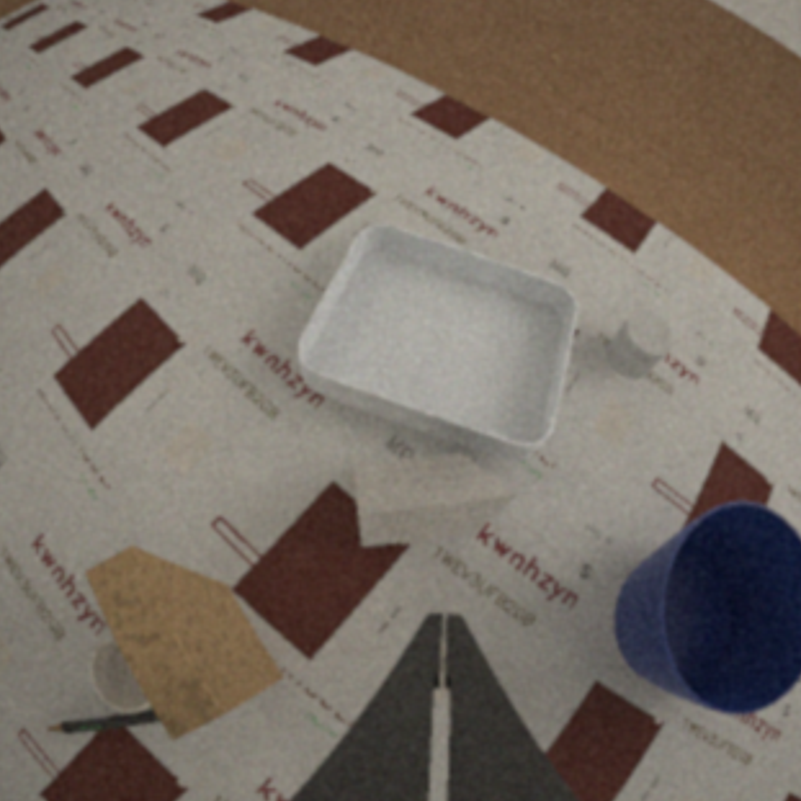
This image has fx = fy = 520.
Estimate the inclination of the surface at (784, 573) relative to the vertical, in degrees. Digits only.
9

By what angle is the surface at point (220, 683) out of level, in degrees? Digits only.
89

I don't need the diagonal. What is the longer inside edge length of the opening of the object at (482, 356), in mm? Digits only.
149

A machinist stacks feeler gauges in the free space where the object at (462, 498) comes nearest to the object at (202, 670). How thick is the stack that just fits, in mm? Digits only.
74

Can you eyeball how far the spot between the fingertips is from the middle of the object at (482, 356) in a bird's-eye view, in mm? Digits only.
172

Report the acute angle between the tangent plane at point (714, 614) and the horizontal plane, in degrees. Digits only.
0

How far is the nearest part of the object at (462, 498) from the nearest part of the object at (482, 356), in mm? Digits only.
5

